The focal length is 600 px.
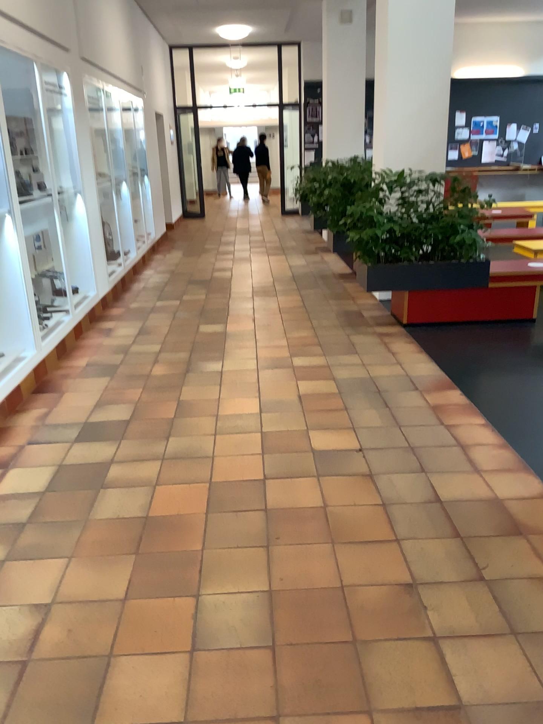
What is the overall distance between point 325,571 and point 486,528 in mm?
703

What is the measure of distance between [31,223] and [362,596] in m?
3.36

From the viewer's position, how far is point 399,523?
8.05ft

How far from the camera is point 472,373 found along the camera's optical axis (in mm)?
3996

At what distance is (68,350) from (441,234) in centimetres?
311

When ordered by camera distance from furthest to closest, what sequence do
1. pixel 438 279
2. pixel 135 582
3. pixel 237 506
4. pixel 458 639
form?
pixel 438 279 → pixel 237 506 → pixel 135 582 → pixel 458 639

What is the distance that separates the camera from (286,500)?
2641 mm

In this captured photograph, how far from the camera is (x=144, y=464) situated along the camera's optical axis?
298 cm

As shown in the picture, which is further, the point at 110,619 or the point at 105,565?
the point at 105,565

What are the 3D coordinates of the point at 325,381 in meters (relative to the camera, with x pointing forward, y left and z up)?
(3.95, -0.36, -0.18)

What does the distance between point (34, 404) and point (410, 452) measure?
2295 mm

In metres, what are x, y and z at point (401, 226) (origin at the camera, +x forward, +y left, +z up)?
(4.97, -1.09, 1.06)

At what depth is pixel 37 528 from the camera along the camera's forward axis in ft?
8.20

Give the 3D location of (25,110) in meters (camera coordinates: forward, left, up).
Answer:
(3.94, 1.61, 1.60)

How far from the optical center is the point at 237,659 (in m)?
1.82

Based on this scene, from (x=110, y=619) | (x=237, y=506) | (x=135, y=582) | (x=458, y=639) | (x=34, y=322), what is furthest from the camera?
(x=34, y=322)

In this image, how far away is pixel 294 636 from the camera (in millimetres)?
1896

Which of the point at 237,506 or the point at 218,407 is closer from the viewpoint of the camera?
the point at 237,506

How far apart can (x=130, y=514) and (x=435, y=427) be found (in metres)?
1.69

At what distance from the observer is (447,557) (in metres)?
2.24

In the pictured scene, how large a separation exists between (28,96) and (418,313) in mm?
3305

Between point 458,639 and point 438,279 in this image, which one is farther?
point 438,279

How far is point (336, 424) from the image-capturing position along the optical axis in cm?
334
